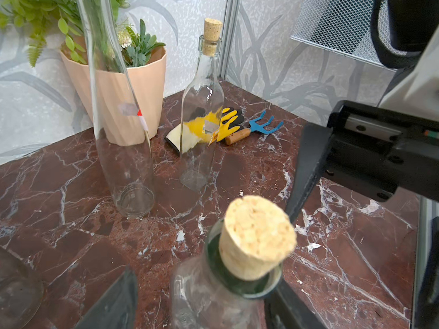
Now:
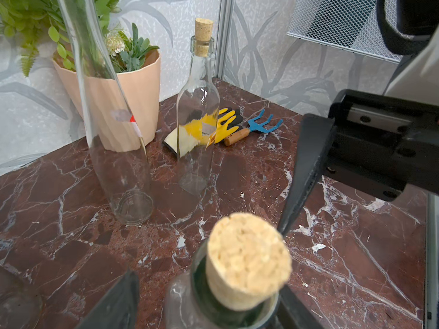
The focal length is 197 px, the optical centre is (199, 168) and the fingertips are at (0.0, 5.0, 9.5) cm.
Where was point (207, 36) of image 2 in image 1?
[215, 36]
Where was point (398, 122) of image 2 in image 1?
[390, 132]
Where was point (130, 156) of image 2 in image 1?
[133, 150]
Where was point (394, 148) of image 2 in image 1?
[385, 156]
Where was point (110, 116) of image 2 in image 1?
[118, 109]
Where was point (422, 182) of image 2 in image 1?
[410, 186]
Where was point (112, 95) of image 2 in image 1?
[119, 89]
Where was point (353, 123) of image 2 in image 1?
[350, 131]
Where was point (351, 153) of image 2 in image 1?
[348, 158]
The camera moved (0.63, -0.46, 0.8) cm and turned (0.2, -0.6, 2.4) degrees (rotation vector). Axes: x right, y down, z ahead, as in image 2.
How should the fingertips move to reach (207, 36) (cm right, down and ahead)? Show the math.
Match in image 1: (215, 36)
Lens distortion: small
Corrected for the turn = (215, 36) rotated by (-0.2, 0.6, -2.4) degrees = (212, 36)
Parallax in x = 212 - 207 = 5 px, too small to triangulate
Estimated depth ≈ 23.9 cm
Right of the camera ≈ 1.0 cm
Down from the camera ≈ -15.0 cm
From the fingertips = (right, down, depth) - fingertips = (1.0, -15.0, 23.9) - (0.0, 5.0, 9.5) = (1.0, -20.0, 14.4) cm
Between the fingers? no
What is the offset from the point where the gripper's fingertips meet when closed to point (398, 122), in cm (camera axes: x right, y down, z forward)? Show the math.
Match in image 1: (390, 132)
Lens distortion: small
Corrected for the turn = (390, 132) rotated by (-0.2, 0.6, -2.4) degrees = (392, 124)
Parallax in x = 392 - 398 = -6 px, too small to triangulate
Estimated depth ≈ 12.1 cm
Right of the camera ≈ 12.2 cm
Down from the camera ≈ -2.6 cm
From the fingertips = (right, down, depth) - fingertips = (12.2, -2.6, 12.1) - (0.0, 5.0, 9.5) = (12.2, -7.6, 2.6) cm
Between the fingers? no
